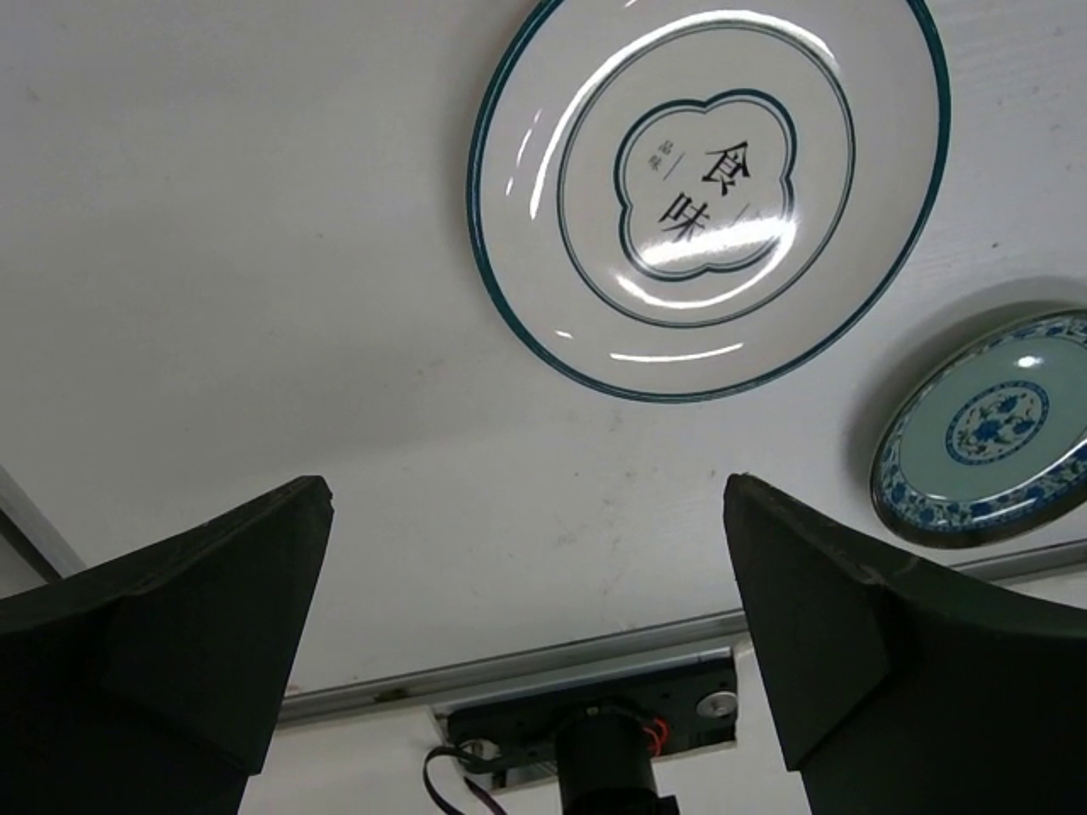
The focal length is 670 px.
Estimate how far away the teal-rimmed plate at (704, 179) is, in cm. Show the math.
Physical span ≈ 18.0 cm
Edge pixels: (467, 200), (933, 200)
Span in pixels = 933 - 467 = 466 px
Depth = focal length × physical span / span in pixels = 670 × 18.0 / 466 = 25.9 cm
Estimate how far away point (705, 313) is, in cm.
28.6
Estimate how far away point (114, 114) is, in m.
0.225
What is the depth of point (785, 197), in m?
0.261
